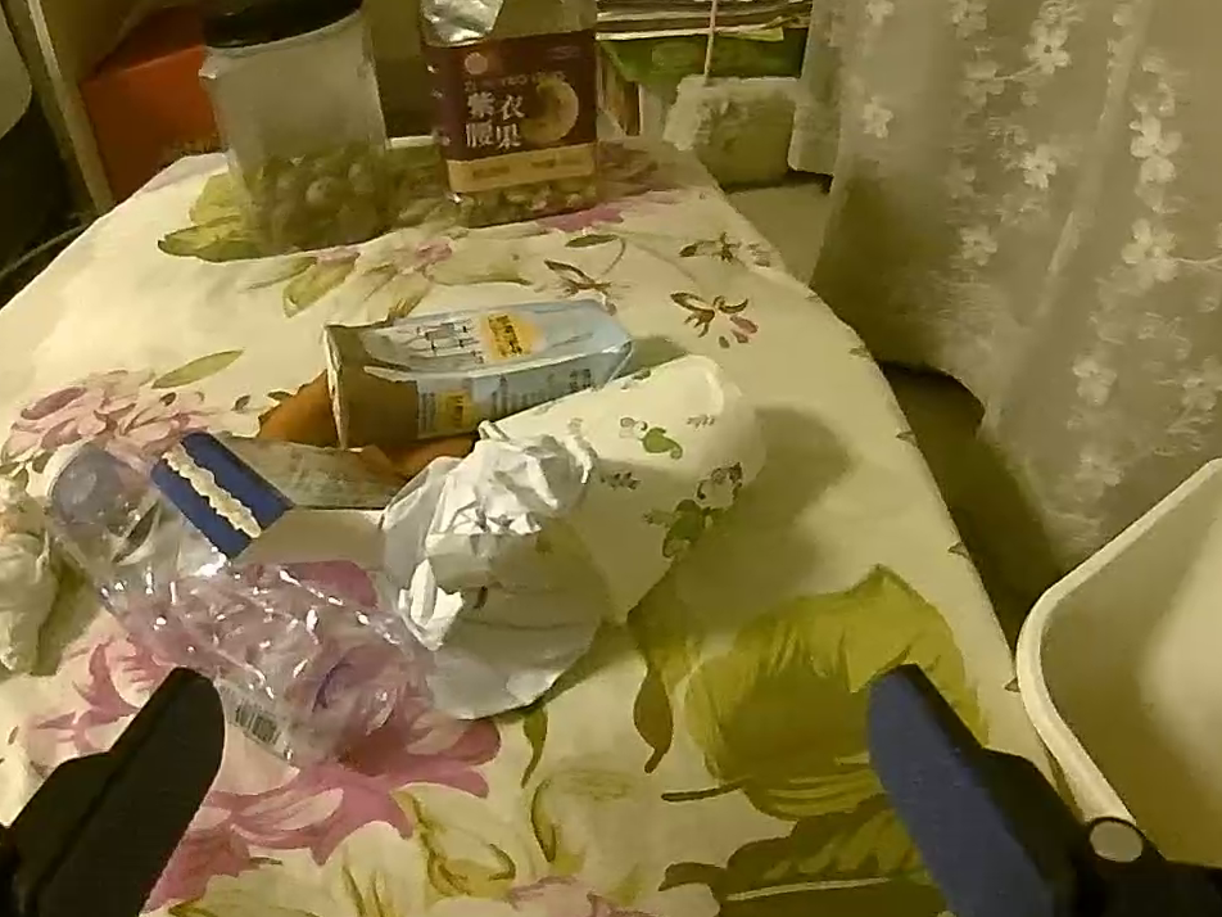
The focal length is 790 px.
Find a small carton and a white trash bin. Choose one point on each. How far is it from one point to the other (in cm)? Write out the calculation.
Small carton: at (439, 374), depth ≈ 29.4 cm
White trash bin: at (1195, 698), depth ≈ 32.3 cm
Gap in the image plane ≈ 43.9 cm
Depth gap = 32.3 − 29.4 = 2.9 cm
Distance = √(gap in the image plane² + depth gap²) = √(43.9² + 2.9²) = 44.0 cm
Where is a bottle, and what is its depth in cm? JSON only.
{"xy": [311, 669], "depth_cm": 22.0}
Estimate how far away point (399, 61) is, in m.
1.17
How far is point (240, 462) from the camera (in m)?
0.24
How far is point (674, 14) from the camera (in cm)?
84.1
